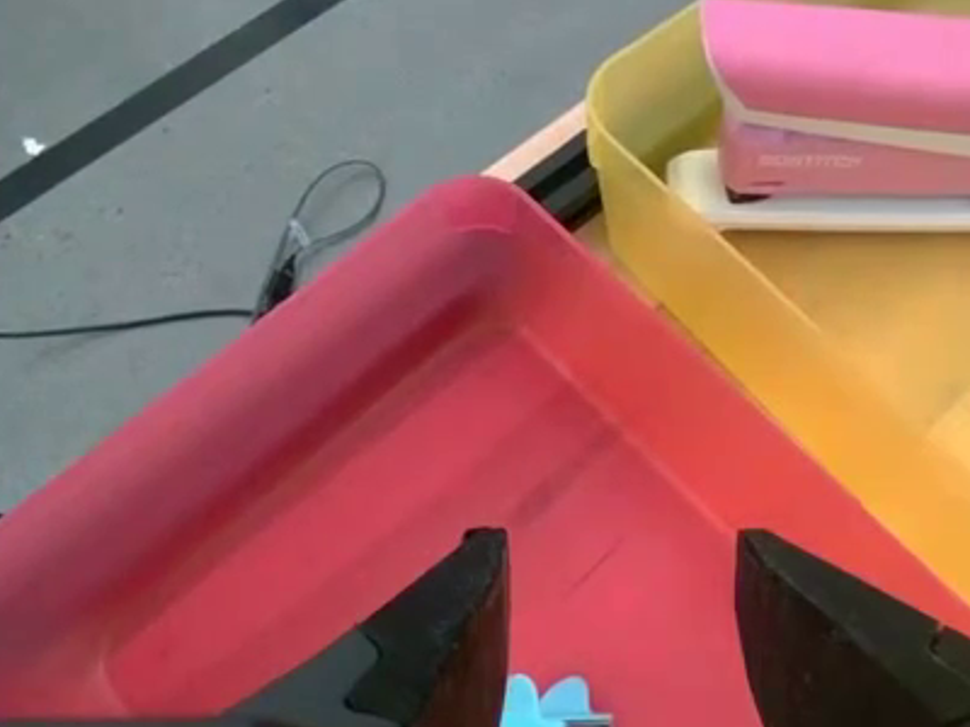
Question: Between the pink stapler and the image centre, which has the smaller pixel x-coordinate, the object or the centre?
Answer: the centre

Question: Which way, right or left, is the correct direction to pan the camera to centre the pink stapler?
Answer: right

